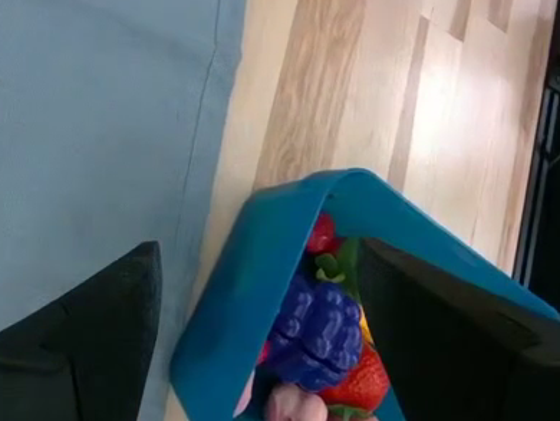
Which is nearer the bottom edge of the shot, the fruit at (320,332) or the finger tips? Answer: The fruit at (320,332) is closer to the bottom edge than the finger tips.
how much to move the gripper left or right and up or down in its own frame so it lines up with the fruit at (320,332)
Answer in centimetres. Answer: You'd move 3.7 centimetres right and 7.9 centimetres down.
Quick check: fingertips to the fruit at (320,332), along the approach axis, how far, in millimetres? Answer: Approx. 74 millimetres.
